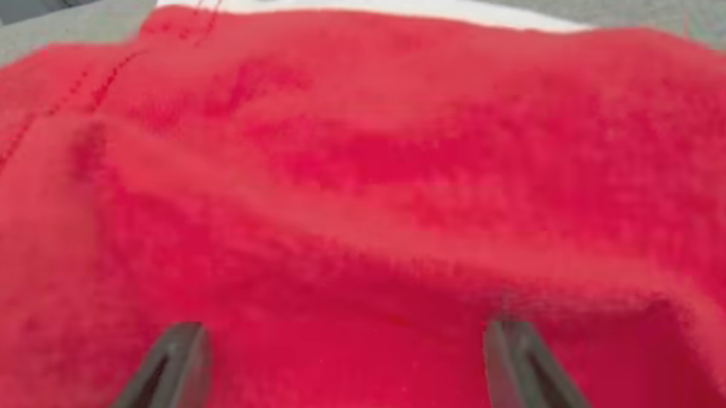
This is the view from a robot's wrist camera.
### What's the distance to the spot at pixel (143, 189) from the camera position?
128 mm

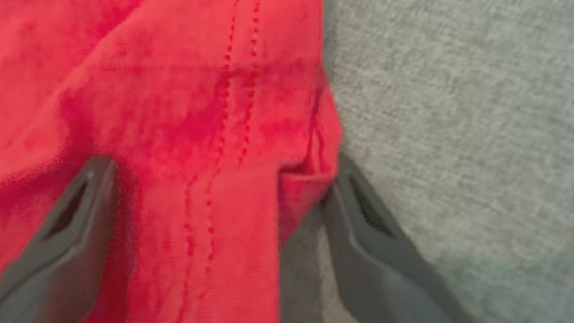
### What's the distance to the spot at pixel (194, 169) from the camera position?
98 mm

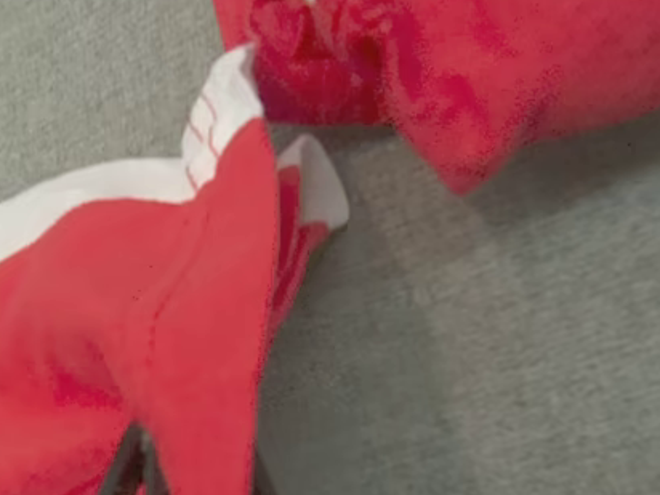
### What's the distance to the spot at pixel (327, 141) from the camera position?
152 mm

